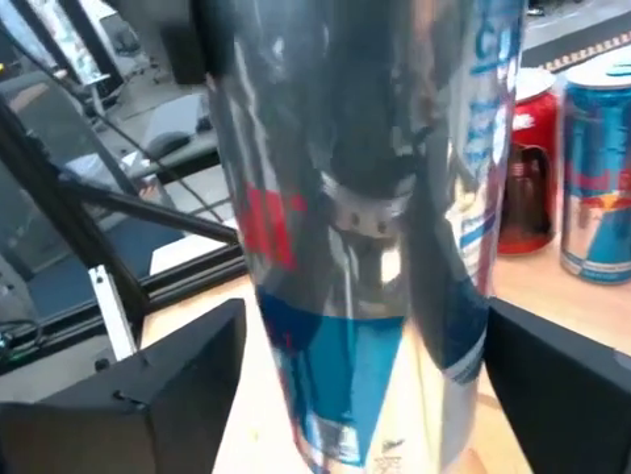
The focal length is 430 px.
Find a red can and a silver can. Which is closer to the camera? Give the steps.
Red can: pixel (529, 204), depth: about 29.0 cm
Silver can: pixel (362, 94), depth: about 5.1 cm
Comparison: 5.1 < 29.0
Closer: silver can
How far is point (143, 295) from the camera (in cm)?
64.4
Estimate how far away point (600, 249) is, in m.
0.267
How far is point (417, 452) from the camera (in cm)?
9.1
